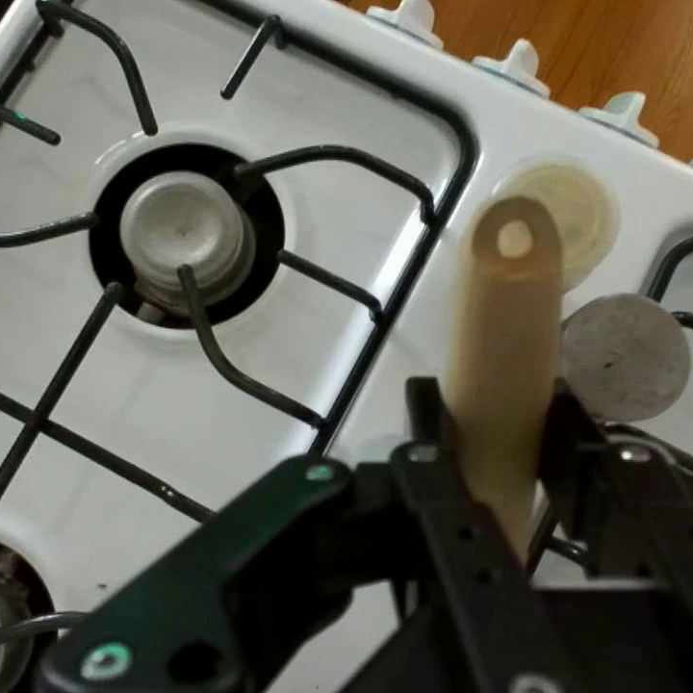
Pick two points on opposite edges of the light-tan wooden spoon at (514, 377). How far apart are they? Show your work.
Real size ≈ 2.3 cm
Edges: (449, 367), (553, 383)
Size in pixels = sqrt((553 - 449)^2 + (383 - 367)^2) = 105 px
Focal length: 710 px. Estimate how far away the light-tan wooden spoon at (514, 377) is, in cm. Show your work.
Distance = focal length * real size / size in pixels = 710 * 2.3 / 105 = 15.6 cm
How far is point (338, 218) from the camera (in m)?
0.362
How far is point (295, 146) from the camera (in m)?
0.365
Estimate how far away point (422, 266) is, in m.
0.344
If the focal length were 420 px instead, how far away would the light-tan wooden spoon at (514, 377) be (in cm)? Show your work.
Distance = focal length * real size / size in pixels = 420 * 2.3 / 105 = 9.2 cm
